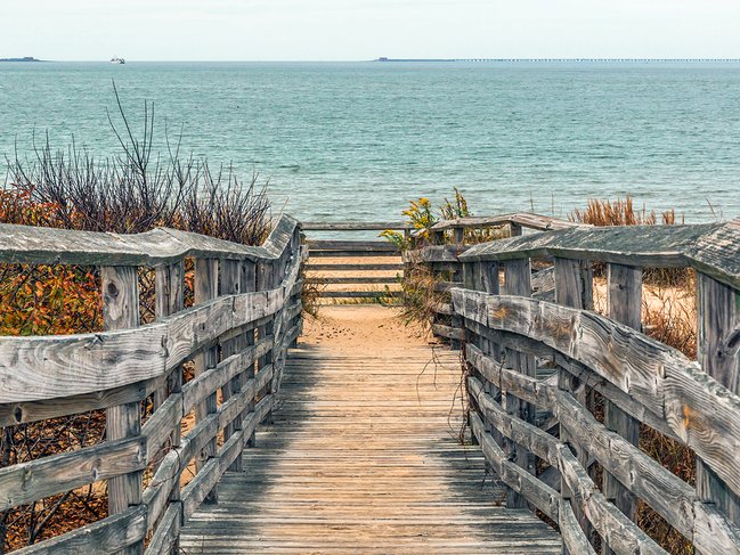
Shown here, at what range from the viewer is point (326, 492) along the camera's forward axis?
5.99m

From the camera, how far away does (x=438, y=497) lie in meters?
5.93

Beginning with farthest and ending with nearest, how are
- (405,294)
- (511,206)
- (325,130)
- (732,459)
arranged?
1. (325,130)
2. (511,206)
3. (405,294)
4. (732,459)

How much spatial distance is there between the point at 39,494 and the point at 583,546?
223 cm

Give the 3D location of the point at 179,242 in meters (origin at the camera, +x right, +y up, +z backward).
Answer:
(-0.81, 0.15, -4.37)

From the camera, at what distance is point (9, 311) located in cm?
588

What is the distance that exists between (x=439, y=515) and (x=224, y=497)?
1255mm

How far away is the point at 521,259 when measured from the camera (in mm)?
5362

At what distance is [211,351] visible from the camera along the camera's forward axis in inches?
217

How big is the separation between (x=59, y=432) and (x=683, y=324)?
4.77m

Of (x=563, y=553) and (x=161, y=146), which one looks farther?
(x=161, y=146)

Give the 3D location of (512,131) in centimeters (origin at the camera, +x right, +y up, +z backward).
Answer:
(973, 996, -7049)

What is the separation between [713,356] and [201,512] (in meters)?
3.51

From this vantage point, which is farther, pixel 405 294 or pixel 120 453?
pixel 405 294

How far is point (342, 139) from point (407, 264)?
5016 centimetres

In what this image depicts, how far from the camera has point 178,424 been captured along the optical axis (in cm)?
461

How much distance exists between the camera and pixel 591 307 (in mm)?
4349

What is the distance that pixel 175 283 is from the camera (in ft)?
14.7

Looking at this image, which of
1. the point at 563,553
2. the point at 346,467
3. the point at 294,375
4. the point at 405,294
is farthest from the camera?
the point at 405,294

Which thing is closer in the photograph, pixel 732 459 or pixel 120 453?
pixel 732 459

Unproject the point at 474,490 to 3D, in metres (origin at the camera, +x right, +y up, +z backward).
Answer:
(0.62, -1.26, -6.11)

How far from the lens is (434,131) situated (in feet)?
229

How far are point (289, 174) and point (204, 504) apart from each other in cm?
3994
